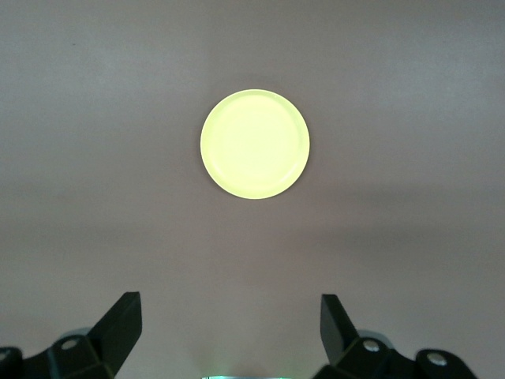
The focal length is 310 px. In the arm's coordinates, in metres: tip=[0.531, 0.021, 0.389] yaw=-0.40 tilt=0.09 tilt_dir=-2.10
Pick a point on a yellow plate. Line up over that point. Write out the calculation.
Yellow plate: pixel (256, 144)
Where the gripper would land: (248, 179)
Offset right in the picture ≈ 0.013 m
Offset up in the picture ≈ 0.062 m
Picture right, in the arm's axes = (cos(yaw), sin(yaw)) = (cos(-0.40), sin(-0.40)) = (0.921, -0.389)
Picture up, in the arm's axes = (-sin(yaw), cos(yaw)) = (0.389, 0.921)
Move = offset right × picture right + offset up × picture up = 0.013 × (0.921, -0.389) + 0.062 × (0.389, 0.921) = (0.036, 0.052) m
Goal = tip + move = (0.531, 0.021) + (0.036, 0.052) = (0.567, 0.073) m
Length of the move = √(0.036² + 0.052²) = 0.063 m
Lined up before moving (within 0.02 m)? 0.063 ≥ 0.02, so no
